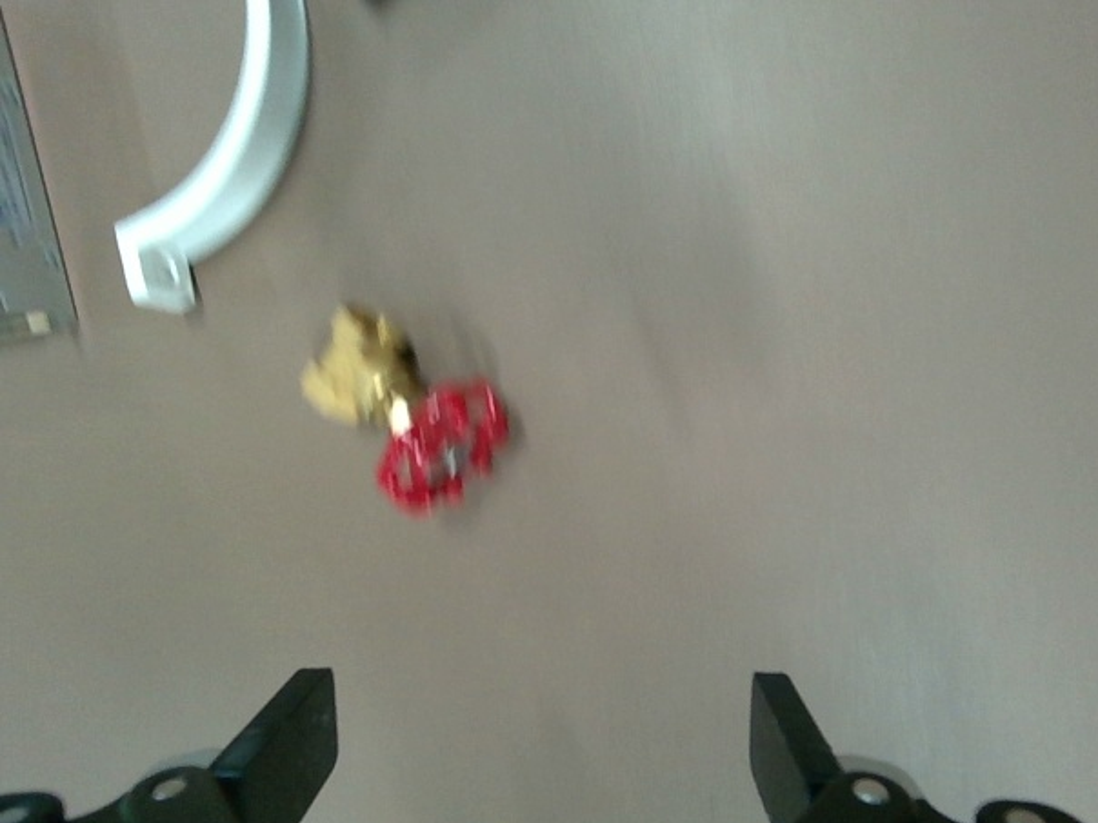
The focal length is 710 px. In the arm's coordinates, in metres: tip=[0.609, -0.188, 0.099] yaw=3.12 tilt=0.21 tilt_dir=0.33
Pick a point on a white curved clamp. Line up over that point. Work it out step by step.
White curved clamp: at (224, 191)
Where the gripper would land: (613, 566)
Offset right in the image: about -0.137 m
Offset up in the image: about 0.140 m
Image right, in the arm's axes = (cos(yaw), sin(yaw)) = (cos(3.12), sin(3.12)) = (-1.000, 0.022)
Image up, in the arm's axes = (-sin(yaw), cos(yaw)) = (-0.022, -1.000)
Move = offset right * image right + offset up * image up = -0.137 * (-1.000, 0.022) + 0.140 * (-0.022, -1.000) = (0.134, -0.143) m
Goal = tip + move = (0.609, -0.188) + (0.134, -0.143) = (0.743, -0.331) m
Distance to move = sqrt(0.134^2 + (-0.143)^2) = 0.196 m
Lined up before moving (within 0.02 m)? 0.196 >= 0.02, so no
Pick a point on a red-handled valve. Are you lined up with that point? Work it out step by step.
Red-handled valve: at (459, 427)
Where the gripper would land: (613, 566)
Offset right in the image: about -0.044 m
Offset up in the image: about 0.057 m
Image right, in the arm's axes = (cos(yaw), sin(yaw)) = (cos(3.12), sin(3.12)) = (-1.000, 0.022)
Image up, in the arm's axes = (-sin(yaw), cos(yaw)) = (-0.022, -1.000)
Move = offset right * image right + offset up * image up = -0.044 * (-1.000, 0.022) + 0.057 * (-0.022, -1.000) = (0.043, -0.058) m
Goal = tip + move = (0.609, -0.188) + (0.043, -0.058) = (0.652, -0.246) m
Distance to move = sqrt(0.043^2 + (-0.058)^2) = 0.072 m
Lined up (within 0.02 m)? 0.072 >= 0.02, so no
